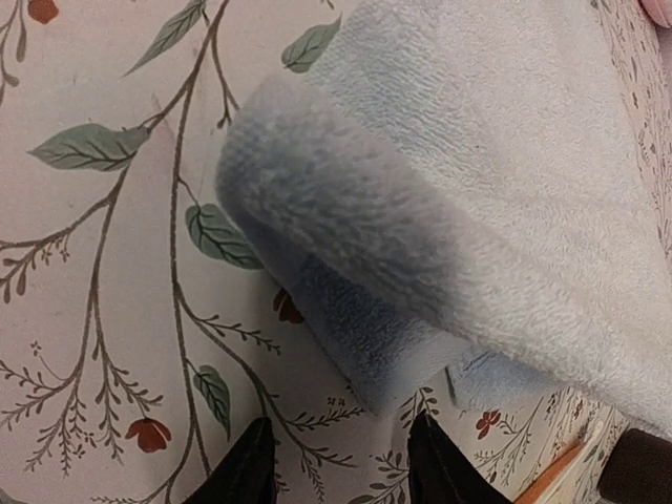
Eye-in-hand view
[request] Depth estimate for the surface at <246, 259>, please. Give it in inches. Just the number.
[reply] 3.5
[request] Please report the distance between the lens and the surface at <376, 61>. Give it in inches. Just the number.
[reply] 3.7
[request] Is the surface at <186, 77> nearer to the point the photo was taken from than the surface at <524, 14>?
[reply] Yes
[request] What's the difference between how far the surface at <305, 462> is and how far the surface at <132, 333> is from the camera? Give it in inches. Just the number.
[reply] 1.0
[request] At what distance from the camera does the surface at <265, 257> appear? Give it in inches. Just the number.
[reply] 3.5
